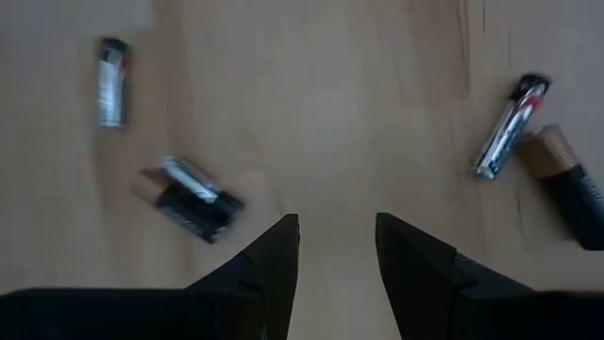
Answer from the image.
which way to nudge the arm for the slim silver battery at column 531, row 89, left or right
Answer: To center on the slim silver battery at column 531, row 89, the arm must translate right.
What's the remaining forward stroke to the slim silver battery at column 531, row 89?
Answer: The remaining forward travel before the fingers are even with the slim silver battery at column 531, row 89 is 0.025 metres.
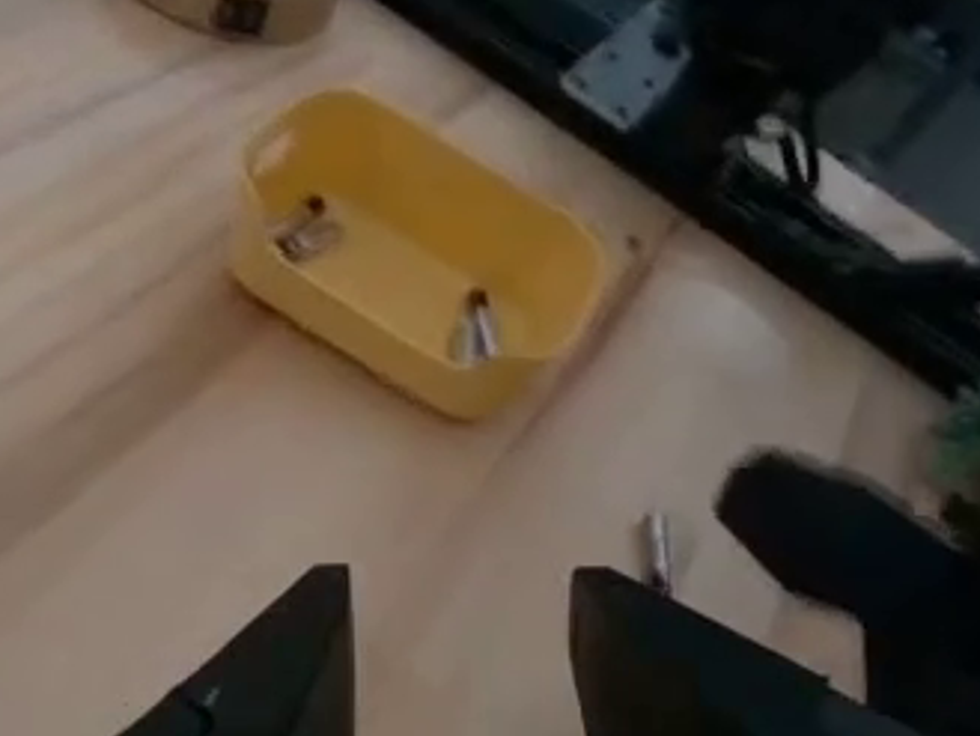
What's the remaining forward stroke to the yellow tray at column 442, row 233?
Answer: The remaining forward travel before the fingers are even with the yellow tray at column 442, row 233 is 0.375 metres.
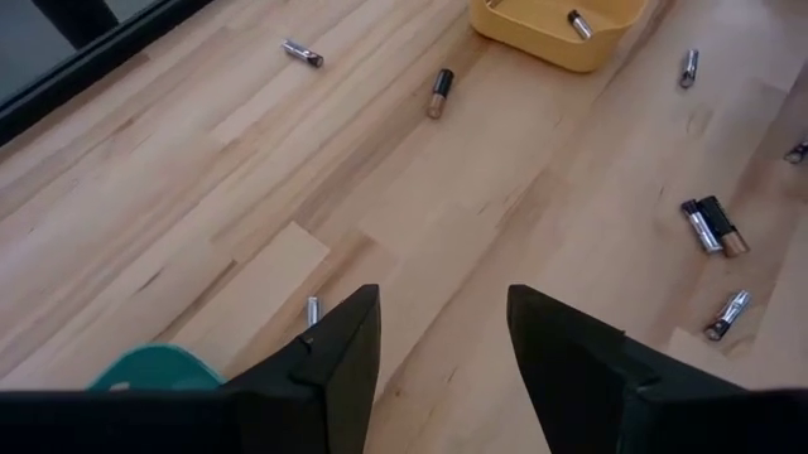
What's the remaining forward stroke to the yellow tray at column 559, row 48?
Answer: The remaining forward travel before the fingers are even with the yellow tray at column 559, row 48 is 0.300 metres.
